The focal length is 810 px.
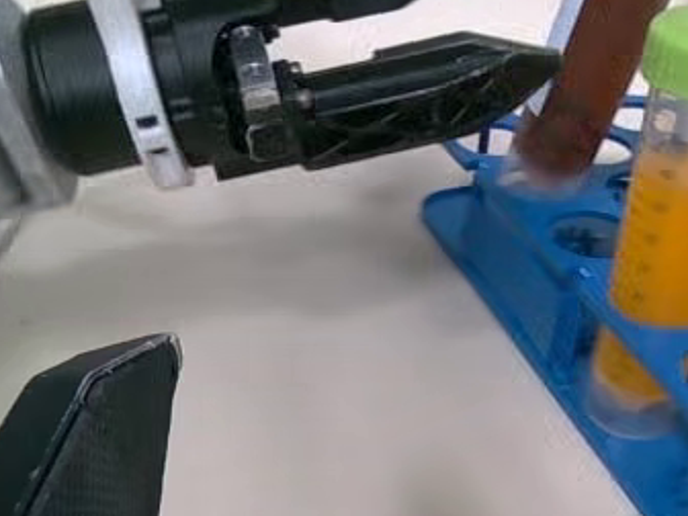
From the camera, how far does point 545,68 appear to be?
0.754ft

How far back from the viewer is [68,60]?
23.1cm

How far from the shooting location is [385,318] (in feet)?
0.960

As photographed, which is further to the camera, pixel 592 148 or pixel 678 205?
pixel 592 148

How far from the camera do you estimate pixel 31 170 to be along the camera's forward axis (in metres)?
0.236

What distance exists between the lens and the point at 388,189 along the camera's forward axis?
0.369 meters

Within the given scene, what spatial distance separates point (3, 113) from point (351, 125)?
3.63 inches

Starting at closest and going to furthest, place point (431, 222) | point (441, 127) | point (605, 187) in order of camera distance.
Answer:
1. point (441, 127)
2. point (605, 187)
3. point (431, 222)

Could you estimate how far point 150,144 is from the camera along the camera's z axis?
0.759 ft

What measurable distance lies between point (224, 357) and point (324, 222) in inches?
3.59

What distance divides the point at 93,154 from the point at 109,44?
3.6cm

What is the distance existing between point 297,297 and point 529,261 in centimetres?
8.8

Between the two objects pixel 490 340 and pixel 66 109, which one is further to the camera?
pixel 490 340

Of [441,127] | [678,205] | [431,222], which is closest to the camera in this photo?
[678,205]

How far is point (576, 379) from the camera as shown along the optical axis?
9.70 inches

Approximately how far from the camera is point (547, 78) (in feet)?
0.764

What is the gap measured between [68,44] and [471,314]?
157 millimetres

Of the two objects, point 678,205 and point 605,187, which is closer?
point 678,205

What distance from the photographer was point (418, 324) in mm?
288

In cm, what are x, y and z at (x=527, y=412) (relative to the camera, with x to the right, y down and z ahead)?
(5.8, 4.8, 25.1)

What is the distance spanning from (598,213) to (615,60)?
0.048 metres

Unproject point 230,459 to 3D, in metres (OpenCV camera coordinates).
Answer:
(-0.033, 0.060, 0.238)

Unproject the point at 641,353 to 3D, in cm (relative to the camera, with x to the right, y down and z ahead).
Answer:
(7.6, 2.4, 20.2)
